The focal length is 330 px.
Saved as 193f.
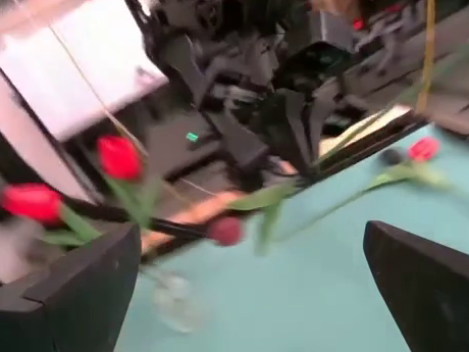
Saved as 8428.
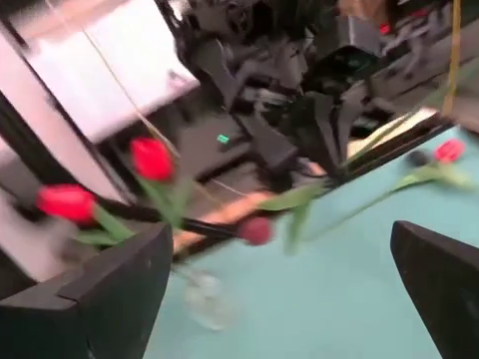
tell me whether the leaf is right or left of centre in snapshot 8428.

left

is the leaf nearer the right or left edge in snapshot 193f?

left

